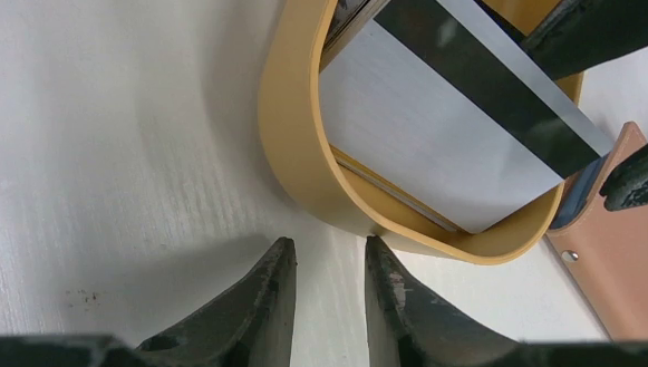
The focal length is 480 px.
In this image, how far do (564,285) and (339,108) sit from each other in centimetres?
16.5

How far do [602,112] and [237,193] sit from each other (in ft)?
0.685

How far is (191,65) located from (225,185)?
0.037 metres

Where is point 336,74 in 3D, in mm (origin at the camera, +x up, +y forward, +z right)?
(28, 125, 3)

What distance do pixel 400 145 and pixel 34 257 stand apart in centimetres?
10.2

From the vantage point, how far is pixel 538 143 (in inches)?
5.48

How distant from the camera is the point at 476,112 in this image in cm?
13.2

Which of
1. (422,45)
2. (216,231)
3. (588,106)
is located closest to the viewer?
(422,45)

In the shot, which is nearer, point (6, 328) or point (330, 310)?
point (6, 328)

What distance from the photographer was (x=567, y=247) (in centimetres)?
21.5

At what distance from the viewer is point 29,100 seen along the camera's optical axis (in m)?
0.124

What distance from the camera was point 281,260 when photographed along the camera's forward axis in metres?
0.120

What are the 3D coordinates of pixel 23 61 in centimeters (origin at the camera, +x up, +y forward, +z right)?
(3.1, 12.4, -7.6)

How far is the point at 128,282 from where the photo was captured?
0.437 feet

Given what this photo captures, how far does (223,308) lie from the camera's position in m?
0.090

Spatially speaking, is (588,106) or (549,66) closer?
(549,66)

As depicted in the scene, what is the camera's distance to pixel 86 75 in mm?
130

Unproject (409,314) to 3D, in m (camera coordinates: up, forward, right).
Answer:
(-0.023, 0.086, 0.015)

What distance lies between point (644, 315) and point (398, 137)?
0.590 feet

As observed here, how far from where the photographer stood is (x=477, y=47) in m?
0.119

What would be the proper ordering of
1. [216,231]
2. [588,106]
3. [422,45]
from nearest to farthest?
[422,45] → [216,231] → [588,106]

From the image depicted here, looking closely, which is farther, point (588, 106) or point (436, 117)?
point (588, 106)

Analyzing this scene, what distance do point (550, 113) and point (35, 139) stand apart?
0.137 metres
